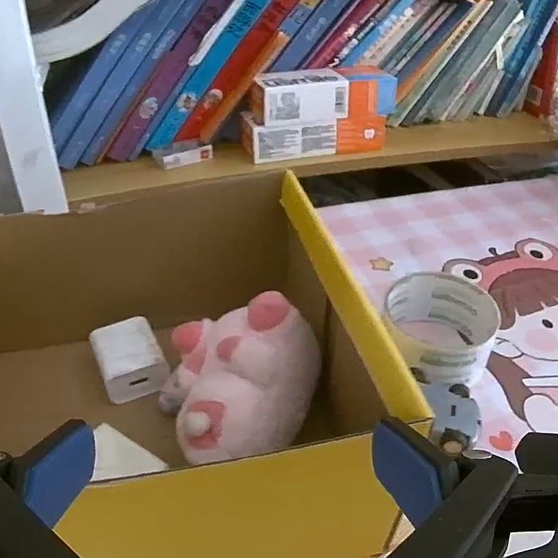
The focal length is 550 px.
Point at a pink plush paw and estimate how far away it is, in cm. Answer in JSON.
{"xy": [268, 309], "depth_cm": 29.0}
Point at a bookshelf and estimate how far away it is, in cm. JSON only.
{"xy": [517, 133], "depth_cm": 60.2}
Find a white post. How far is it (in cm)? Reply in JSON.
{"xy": [6, 1], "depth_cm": 35.9}
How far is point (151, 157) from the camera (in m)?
0.557
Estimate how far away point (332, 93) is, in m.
0.508
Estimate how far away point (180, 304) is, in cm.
39.9
